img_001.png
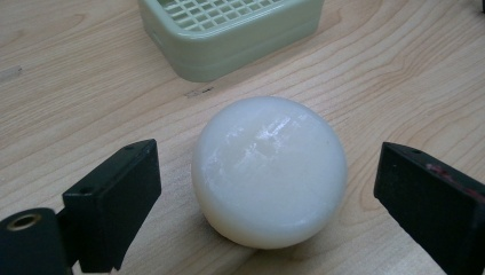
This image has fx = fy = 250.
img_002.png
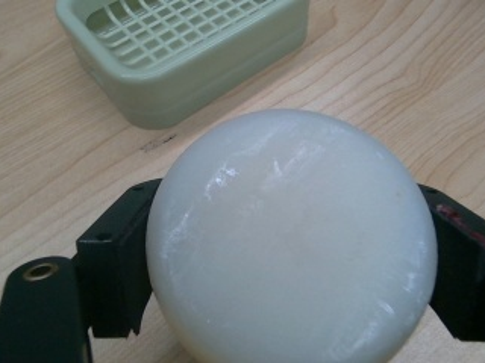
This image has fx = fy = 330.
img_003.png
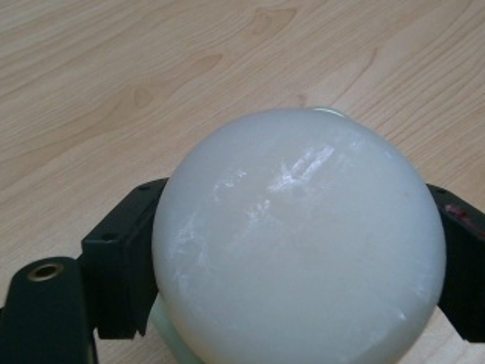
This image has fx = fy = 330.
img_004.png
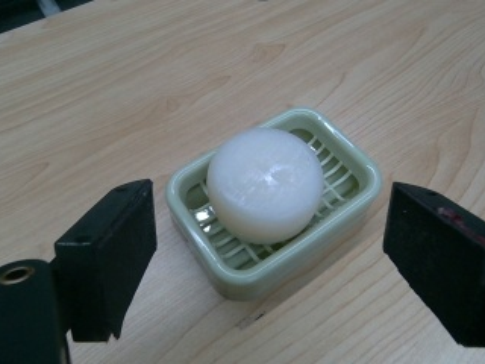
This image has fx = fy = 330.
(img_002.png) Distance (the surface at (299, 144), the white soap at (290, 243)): 2.0 centimeters
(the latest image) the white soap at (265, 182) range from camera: 17.5 centimeters
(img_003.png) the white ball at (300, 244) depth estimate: 5.8 centimeters
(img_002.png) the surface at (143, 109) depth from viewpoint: 15.9 centimeters
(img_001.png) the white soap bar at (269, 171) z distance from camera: 9.6 centimeters
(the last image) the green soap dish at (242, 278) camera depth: 17.2 centimeters
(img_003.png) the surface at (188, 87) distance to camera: 20.7 centimeters
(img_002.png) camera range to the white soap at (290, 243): 5.9 centimeters
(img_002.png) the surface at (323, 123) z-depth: 6.8 centimeters
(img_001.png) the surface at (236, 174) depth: 9.6 centimeters
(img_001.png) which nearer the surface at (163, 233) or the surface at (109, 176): the surface at (109, 176)
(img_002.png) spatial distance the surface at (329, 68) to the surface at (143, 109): 10.6 centimeters
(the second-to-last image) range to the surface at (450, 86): 20.4 centimeters
